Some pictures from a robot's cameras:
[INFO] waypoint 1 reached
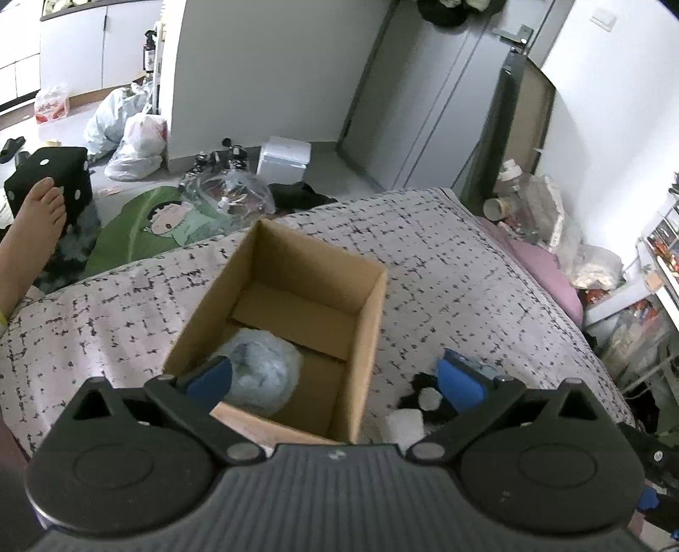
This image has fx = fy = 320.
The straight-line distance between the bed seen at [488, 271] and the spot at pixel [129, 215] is 44.3 inches.
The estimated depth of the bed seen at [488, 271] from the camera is 20.9 inches.
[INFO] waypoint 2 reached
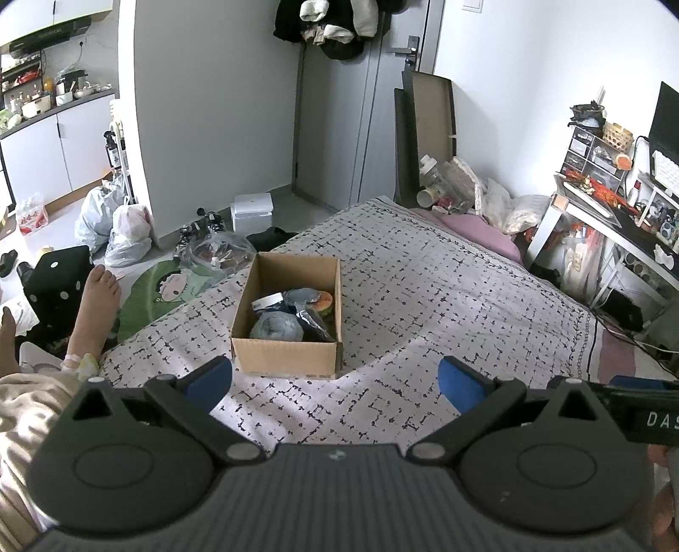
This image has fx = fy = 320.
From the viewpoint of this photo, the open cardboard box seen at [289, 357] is 16.7 inches away.
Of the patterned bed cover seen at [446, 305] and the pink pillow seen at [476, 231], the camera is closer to the patterned bed cover.
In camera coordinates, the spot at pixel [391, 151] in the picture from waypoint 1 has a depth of 54.1 inches.
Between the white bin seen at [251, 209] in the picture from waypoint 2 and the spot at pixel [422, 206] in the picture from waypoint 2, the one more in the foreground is the spot at pixel [422, 206] in the picture from waypoint 2.
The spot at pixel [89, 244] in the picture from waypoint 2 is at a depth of 48.2 inches.
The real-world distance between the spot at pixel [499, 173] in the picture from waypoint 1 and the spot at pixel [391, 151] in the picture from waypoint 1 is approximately 30.4 inches.
